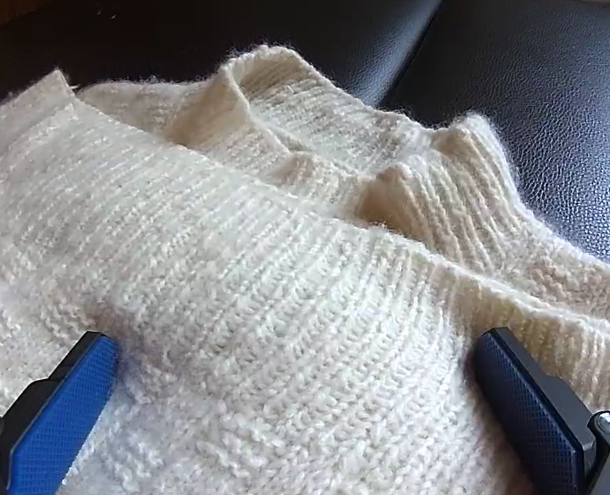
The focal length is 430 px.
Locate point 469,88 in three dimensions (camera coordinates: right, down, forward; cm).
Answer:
(10.1, -9.4, 23.2)

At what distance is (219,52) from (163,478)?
0.302 meters

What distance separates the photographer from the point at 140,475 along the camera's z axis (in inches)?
3.96

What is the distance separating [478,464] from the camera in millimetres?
97

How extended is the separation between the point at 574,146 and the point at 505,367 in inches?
6.07

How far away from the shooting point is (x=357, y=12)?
0.308m

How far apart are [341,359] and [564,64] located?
0.821 feet

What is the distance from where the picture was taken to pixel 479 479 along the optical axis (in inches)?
3.72

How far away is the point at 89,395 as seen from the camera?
0.322ft

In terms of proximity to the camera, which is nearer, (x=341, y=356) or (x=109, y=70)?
(x=341, y=356)

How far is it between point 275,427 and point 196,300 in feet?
0.149

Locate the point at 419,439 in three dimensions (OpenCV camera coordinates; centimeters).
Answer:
(3.0, 5.2, 10.3)

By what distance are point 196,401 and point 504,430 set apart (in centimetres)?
8.6

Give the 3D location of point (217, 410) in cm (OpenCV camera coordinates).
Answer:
(-2.4, 4.6, 11.1)

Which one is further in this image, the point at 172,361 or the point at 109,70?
the point at 109,70

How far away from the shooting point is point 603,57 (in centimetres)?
22.6

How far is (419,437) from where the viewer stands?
0.103 meters

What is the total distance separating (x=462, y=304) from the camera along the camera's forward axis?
0.419 feet

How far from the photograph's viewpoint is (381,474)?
9.7 cm

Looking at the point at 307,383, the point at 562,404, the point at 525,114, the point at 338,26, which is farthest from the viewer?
the point at 338,26

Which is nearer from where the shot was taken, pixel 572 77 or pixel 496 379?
pixel 496 379

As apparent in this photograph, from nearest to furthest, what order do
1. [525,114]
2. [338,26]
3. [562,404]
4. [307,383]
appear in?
[562,404], [307,383], [525,114], [338,26]

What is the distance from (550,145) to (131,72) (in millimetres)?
321
